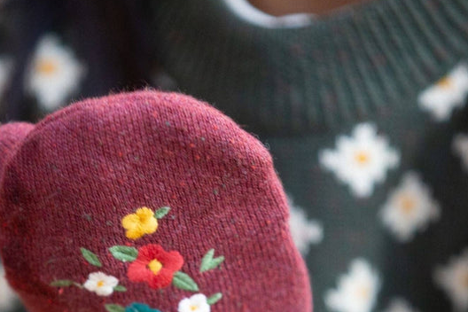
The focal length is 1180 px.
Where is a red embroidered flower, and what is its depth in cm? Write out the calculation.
Pixel: (155, 266)
Edge pixels: (127, 271), (183, 261)
Apparent span = sqrt((183 - 127)^2 + (271 - 261)^2) = 57 px
Physical span: about 2.1 cm
Distance = focal length * physical span / apparent span = 1180 * 2.1 / 57 = 43.5 cm
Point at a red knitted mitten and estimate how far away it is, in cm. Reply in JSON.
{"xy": [150, 267], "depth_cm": 42.8}
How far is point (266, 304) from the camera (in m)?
0.462
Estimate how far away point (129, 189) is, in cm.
41.7
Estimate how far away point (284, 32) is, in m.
0.579
